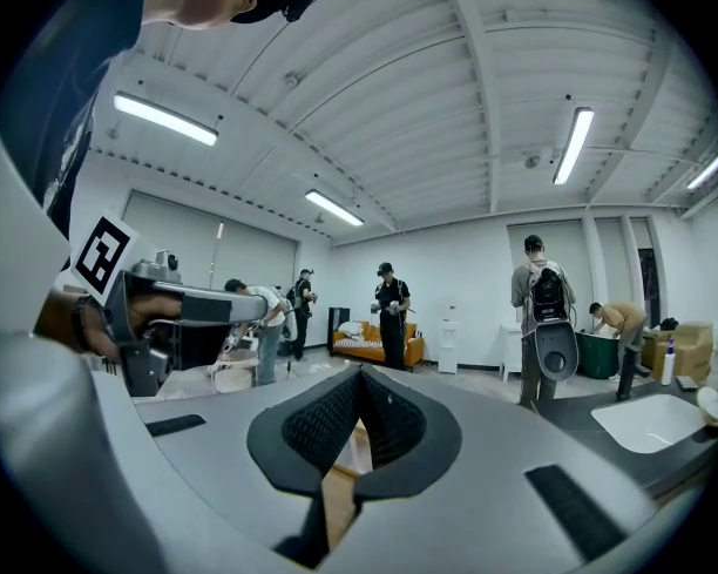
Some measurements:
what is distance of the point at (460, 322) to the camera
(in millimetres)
Maybe 2775 millimetres.

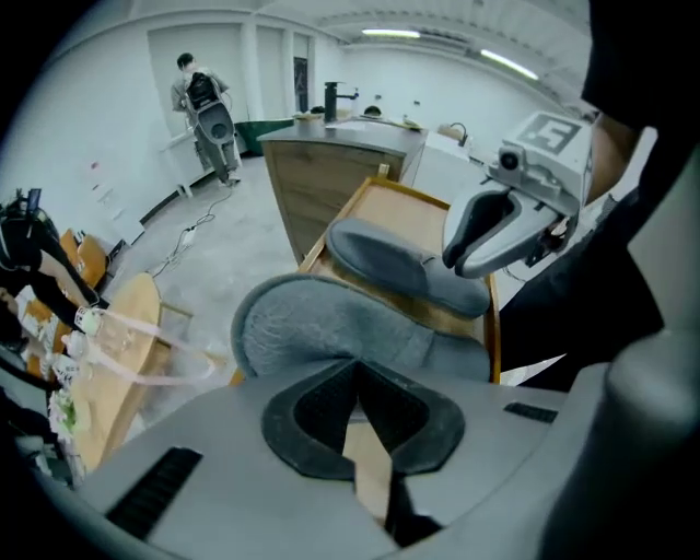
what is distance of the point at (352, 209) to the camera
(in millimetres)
Maybe 301 millimetres.

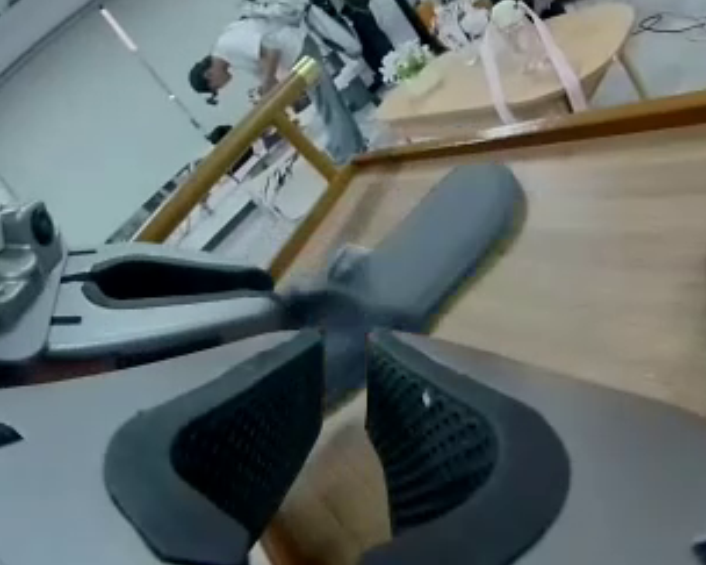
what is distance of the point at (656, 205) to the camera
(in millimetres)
Maybe 141 millimetres.

